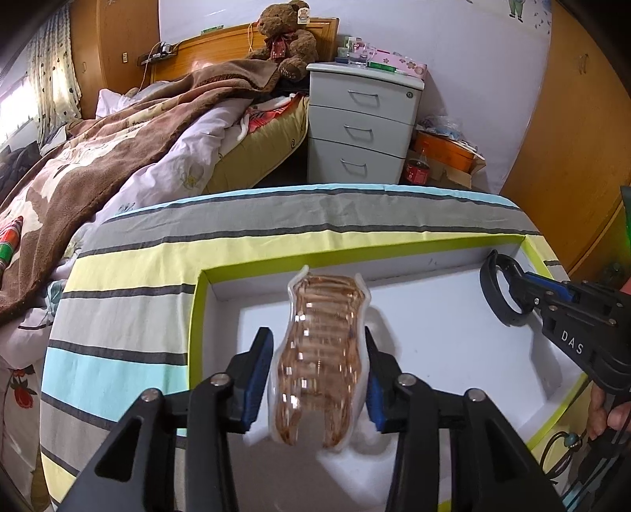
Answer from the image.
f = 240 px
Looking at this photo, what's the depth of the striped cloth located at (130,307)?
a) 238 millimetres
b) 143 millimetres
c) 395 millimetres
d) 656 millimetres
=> b
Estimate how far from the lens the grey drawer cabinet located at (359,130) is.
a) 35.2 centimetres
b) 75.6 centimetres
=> b
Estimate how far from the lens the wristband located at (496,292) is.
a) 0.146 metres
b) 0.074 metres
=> a
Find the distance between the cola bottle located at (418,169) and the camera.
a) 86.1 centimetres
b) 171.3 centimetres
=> a
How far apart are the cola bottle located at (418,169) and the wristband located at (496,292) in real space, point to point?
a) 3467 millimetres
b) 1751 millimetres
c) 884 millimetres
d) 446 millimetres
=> c
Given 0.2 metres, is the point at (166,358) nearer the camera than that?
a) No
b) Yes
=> b
